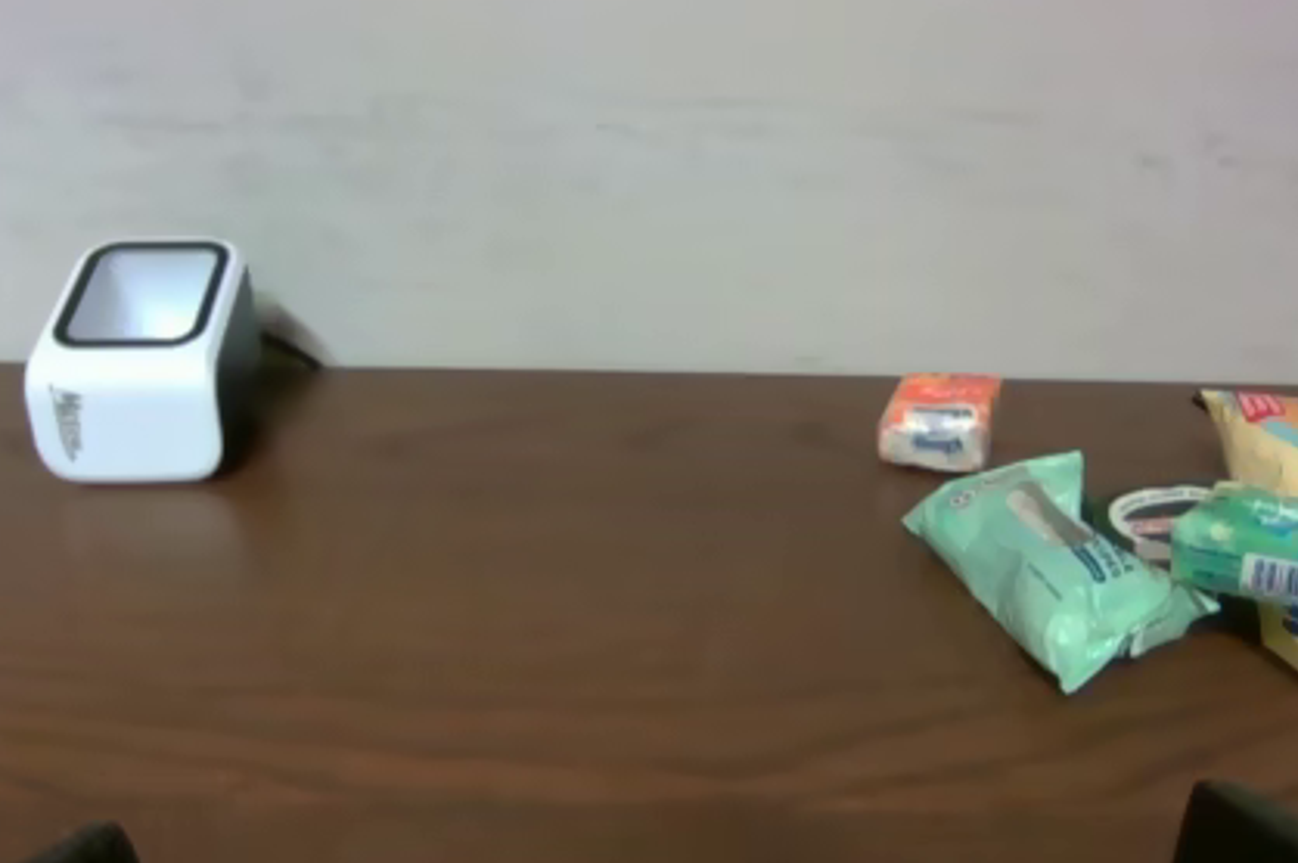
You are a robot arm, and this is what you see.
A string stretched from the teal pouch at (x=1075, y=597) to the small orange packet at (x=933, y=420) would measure 159 mm.
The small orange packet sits 502 mm from the camera.
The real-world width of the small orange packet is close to 52 mm.
